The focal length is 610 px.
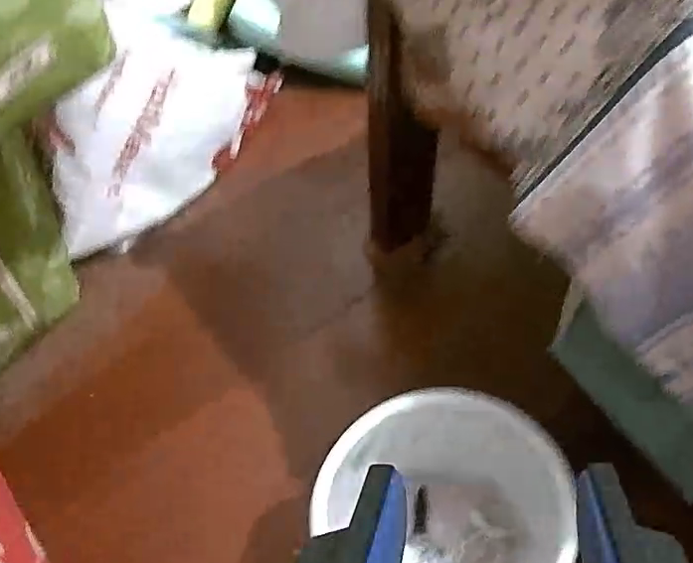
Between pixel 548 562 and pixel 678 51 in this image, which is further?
pixel 548 562

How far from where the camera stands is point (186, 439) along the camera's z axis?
2.073 feet

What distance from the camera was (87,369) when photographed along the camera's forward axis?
686 millimetres

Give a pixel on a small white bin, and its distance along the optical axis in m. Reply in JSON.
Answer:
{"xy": [446, 474], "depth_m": 0.533}

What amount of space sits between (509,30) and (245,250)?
1.624ft

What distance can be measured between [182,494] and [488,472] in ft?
1.061

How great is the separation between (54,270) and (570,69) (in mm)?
626

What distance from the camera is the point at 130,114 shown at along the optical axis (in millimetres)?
685

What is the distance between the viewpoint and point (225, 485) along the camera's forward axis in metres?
0.602

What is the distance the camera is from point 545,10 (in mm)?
303

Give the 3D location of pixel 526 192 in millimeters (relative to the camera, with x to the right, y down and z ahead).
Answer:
(97, -50, 322)

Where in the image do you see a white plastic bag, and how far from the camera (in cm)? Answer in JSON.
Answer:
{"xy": [145, 138], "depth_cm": 70.8}

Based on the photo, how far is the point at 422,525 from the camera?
1.751 ft

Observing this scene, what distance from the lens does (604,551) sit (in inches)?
3.17

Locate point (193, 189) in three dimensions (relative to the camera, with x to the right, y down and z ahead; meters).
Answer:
(-0.209, -0.124, 0.798)

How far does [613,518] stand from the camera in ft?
0.283

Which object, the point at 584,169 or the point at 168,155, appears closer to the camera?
the point at 584,169

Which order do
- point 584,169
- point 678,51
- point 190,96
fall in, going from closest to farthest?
point 678,51 < point 584,169 < point 190,96

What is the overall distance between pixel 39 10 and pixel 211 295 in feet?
1.348
